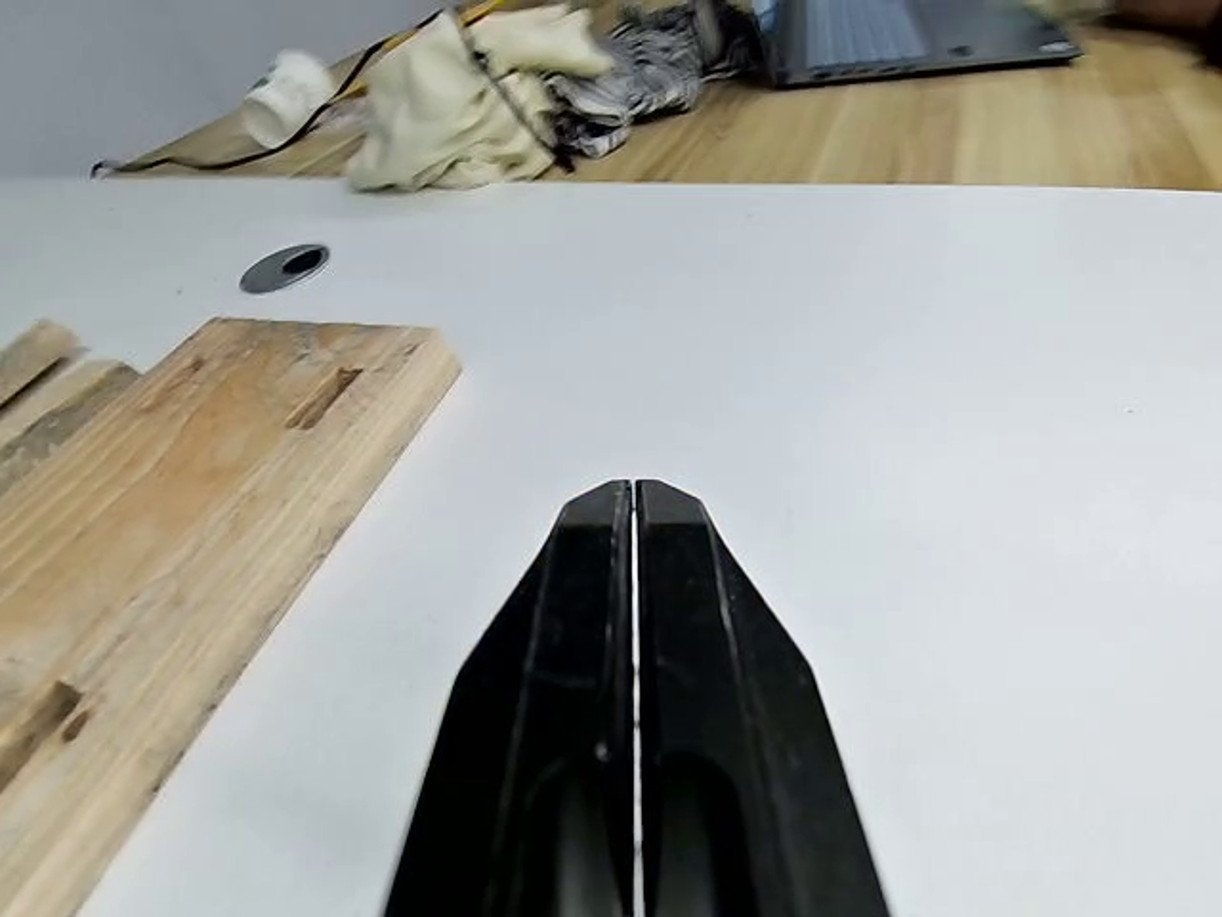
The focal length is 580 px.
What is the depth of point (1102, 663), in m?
0.154
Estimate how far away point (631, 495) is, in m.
0.089
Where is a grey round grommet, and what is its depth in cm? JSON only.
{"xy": [298, 262], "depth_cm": 40.2}
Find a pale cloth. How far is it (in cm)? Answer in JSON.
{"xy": [443, 128], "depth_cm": 40.6}
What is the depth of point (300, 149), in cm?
59.9
